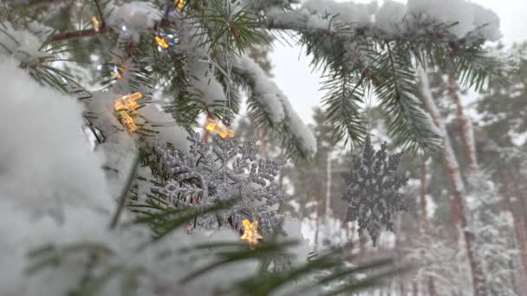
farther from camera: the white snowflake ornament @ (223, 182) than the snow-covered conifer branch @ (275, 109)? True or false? false
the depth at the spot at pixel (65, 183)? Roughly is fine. about 6 inches
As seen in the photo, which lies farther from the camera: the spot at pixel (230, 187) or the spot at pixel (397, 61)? the spot at pixel (397, 61)
